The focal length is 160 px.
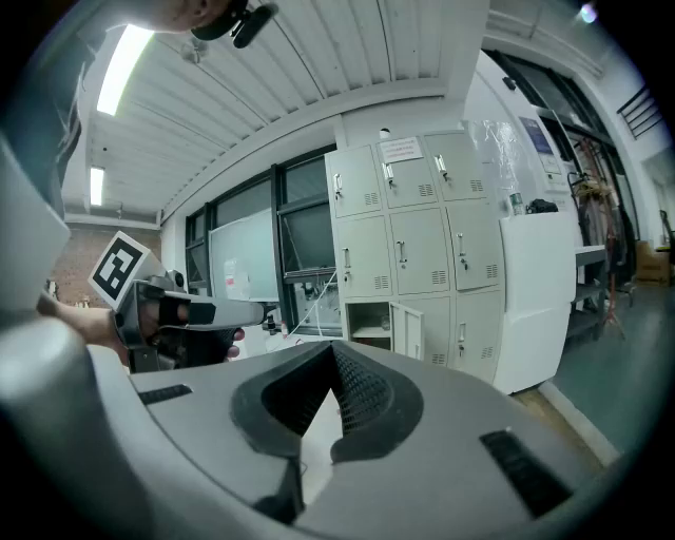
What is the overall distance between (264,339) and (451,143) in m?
2.30

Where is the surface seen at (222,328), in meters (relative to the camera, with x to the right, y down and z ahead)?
(-0.104, 0.058, 0.124)

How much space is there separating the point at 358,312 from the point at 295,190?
1710 millimetres

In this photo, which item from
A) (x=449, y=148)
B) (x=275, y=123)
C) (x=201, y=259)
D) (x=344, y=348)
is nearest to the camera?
(x=344, y=348)

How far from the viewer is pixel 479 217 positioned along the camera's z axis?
0.63 m

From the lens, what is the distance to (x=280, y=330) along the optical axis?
184.9cm

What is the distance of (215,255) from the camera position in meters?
2.43

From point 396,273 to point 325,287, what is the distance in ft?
4.00

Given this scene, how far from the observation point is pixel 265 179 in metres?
2.08

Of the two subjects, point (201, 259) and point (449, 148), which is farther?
point (201, 259)

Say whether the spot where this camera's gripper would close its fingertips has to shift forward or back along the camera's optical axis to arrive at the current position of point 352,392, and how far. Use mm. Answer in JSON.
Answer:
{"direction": "back", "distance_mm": 27}

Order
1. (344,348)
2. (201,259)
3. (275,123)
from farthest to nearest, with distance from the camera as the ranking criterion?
(201,259) > (275,123) > (344,348)

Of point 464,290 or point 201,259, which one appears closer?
point 464,290

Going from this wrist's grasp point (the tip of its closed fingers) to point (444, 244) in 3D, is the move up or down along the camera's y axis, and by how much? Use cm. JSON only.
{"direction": "up", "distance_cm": 16.2}

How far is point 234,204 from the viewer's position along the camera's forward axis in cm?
233.4

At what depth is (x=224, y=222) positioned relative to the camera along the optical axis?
2.44 m

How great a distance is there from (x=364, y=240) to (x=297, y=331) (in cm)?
153.2

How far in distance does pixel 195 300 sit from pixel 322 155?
2.19 meters

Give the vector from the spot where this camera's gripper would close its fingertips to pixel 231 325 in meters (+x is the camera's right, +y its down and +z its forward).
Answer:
(-0.090, 0.003, 0.024)

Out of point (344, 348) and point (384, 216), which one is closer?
point (344, 348)

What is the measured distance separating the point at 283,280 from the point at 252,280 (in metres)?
0.60

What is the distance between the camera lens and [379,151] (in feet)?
2.59

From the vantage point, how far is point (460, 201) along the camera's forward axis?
0.66 m

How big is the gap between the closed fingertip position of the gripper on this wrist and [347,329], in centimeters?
83.6

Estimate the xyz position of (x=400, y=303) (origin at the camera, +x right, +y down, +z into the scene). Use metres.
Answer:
(0.344, 0.195, 0.780)

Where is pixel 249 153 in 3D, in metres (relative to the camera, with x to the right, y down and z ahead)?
(-1.082, -1.439, 1.644)

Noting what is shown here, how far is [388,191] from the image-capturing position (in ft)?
2.58
